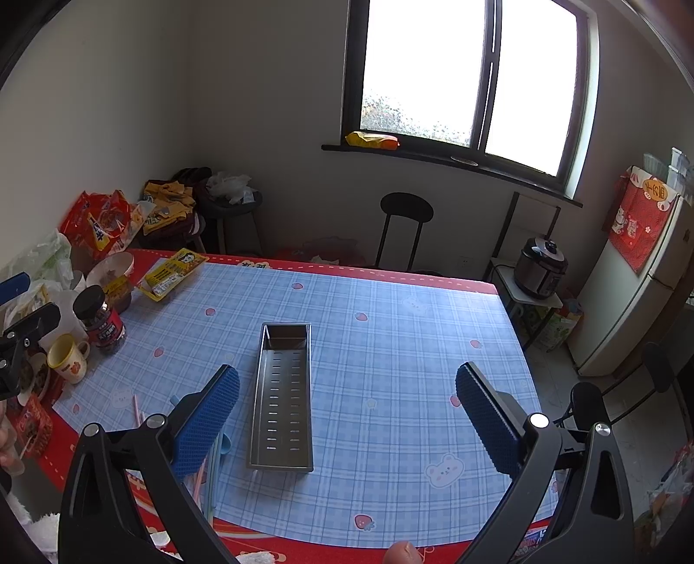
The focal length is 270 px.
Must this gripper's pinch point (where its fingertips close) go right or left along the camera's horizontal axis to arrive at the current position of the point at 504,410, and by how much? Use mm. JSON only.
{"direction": "right", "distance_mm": 53}

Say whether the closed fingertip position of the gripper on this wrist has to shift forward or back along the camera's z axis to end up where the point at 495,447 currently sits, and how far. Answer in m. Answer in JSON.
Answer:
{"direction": "back", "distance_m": 0.060}

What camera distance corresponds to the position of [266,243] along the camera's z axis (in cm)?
152.2

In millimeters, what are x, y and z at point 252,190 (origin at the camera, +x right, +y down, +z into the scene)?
(-447, -471, 1169)

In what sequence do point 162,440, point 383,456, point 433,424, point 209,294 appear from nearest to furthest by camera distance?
point 162,440 < point 383,456 < point 433,424 < point 209,294

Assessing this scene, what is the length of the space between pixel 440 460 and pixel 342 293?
43.6 cm

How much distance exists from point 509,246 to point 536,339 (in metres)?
0.678

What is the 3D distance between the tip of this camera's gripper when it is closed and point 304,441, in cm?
32.9

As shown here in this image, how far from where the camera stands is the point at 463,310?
63.0 centimetres

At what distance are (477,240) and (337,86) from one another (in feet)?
3.691

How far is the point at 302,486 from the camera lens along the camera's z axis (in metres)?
0.317

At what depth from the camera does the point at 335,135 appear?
1.138 m

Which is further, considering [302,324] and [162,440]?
[302,324]

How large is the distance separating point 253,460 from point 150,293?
47.6 centimetres

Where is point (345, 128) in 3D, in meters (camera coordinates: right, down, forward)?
(-0.001, -0.794, 1.152)

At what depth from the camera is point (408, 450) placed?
368 millimetres

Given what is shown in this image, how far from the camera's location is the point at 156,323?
529 mm

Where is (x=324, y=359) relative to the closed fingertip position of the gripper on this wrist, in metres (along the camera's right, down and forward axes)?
(-0.041, 0.101, 0.375)

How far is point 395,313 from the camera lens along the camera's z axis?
0.612 meters

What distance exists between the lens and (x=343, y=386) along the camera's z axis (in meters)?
0.463

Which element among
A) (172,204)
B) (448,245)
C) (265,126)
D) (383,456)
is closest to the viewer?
(383,456)

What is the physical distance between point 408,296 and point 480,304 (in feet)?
0.668

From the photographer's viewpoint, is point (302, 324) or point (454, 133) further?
point (454, 133)

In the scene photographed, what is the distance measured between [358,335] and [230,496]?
1.317 ft

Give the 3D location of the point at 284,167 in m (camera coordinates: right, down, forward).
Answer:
(-0.313, -0.622, 1.249)

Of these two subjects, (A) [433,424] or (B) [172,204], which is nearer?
(A) [433,424]

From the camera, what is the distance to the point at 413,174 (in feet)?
3.999
